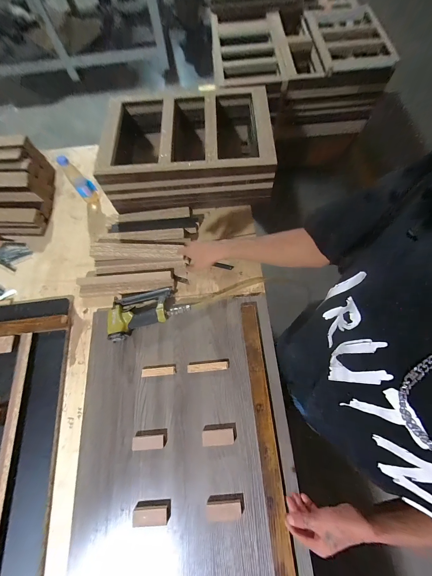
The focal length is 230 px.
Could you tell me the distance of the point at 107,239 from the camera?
802mm

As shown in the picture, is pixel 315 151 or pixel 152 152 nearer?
pixel 315 151

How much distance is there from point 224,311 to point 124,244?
394 millimetres

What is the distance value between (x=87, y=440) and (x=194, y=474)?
11.97 inches

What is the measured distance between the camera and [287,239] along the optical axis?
1.584 ft

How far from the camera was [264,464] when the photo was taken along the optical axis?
56.2 cm

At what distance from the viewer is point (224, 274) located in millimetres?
789

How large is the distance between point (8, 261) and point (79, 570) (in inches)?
35.87

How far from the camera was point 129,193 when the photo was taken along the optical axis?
797 mm

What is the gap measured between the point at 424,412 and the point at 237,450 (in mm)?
502

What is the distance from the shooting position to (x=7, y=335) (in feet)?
2.290

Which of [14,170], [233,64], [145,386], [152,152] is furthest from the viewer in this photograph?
[233,64]

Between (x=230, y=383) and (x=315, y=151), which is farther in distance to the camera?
(x=315, y=151)

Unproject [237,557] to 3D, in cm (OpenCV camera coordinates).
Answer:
(4.7, 60.0, 51.3)

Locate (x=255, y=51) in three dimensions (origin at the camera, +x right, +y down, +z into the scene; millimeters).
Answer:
(298, -1798, 1757)

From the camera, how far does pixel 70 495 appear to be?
574 mm

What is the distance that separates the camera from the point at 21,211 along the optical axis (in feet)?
2.810

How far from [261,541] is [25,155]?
1350 mm

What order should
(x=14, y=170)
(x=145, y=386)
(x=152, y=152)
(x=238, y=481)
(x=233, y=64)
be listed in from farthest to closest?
(x=233, y=64), (x=152, y=152), (x=14, y=170), (x=145, y=386), (x=238, y=481)

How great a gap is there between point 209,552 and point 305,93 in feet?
6.979

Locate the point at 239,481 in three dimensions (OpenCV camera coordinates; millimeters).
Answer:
(56, 470, 560)

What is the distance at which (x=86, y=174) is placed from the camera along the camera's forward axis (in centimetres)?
100.6

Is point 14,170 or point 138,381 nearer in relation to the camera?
point 138,381
